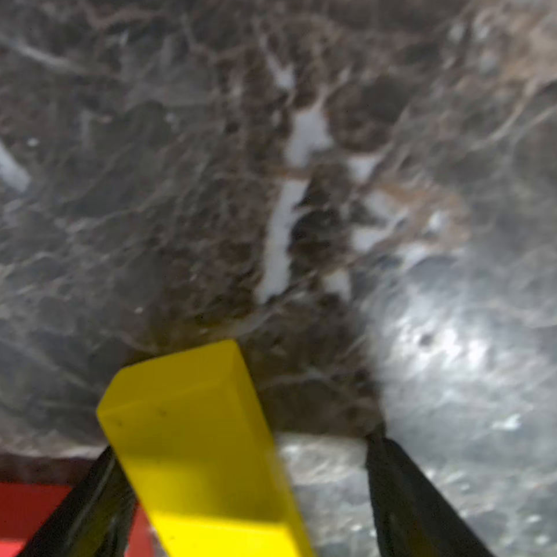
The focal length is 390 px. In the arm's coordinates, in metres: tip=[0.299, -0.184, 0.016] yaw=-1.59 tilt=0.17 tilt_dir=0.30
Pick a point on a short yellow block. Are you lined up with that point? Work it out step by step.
Short yellow block: at (210, 458)
Spot straight below the gripper: (245, 457)
Error right in the image ≈ -0.005 m
Error up in the image ≈ 0.014 m
Image right, in the arm's axes = (cos(yaw), sin(yaw)) = (cos(-1.59), sin(-1.59)) = (-0.019, -1.000)
Image up, in the arm's axes = (-sin(yaw), cos(yaw)) = (1.000, -0.019)
Move = error right · image right + error up · image up = -0.005 · (-0.019, -1.000) + 0.014 · (1.000, -0.019) = (0.014, 0.005) m
Goal = tip + move = (0.299, -0.184) + (0.014, 0.005) = (0.313, -0.179) m
Length of the move = √(0.014² + 0.005²) = 0.015 m
Lined up (within 0.02 m)? 0.015 < 0.02, so yes
